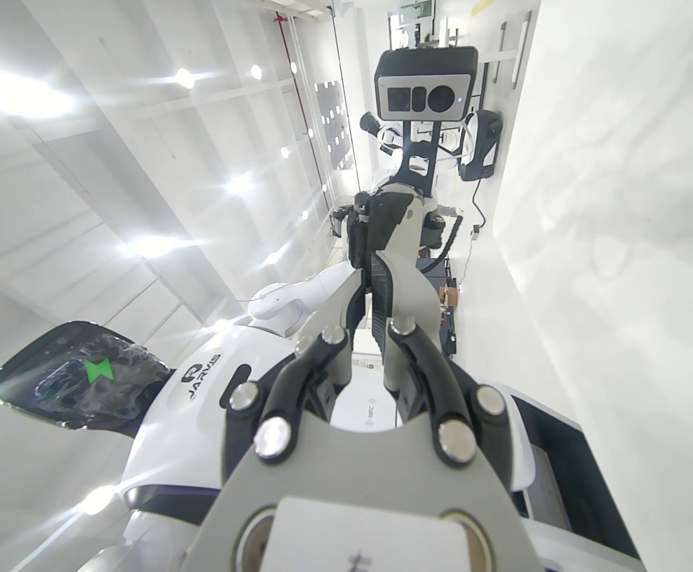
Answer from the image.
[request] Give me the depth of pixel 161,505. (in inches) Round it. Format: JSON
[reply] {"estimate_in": 13}
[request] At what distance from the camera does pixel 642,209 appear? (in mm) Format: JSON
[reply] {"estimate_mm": 201}
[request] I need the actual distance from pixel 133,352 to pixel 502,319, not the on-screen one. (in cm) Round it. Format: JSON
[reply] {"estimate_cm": 266}
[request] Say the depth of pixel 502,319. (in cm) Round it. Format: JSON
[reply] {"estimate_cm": 239}
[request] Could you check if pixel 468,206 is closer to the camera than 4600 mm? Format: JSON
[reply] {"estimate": true}
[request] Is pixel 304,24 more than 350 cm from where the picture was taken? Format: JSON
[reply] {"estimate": true}
